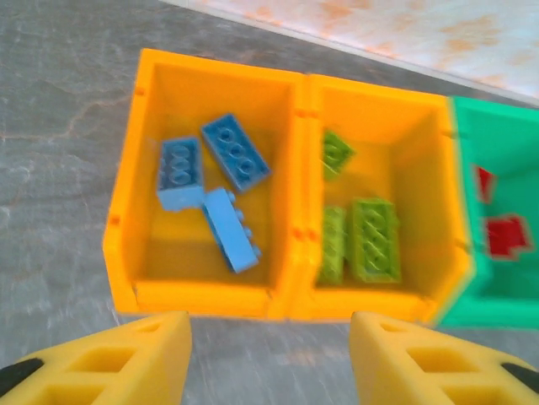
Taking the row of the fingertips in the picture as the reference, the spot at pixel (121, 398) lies below it.
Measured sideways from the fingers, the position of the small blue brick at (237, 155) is 0.03 m to the left.
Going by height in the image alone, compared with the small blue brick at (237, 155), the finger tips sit lower.
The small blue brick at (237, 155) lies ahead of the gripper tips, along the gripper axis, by 0.20 m.
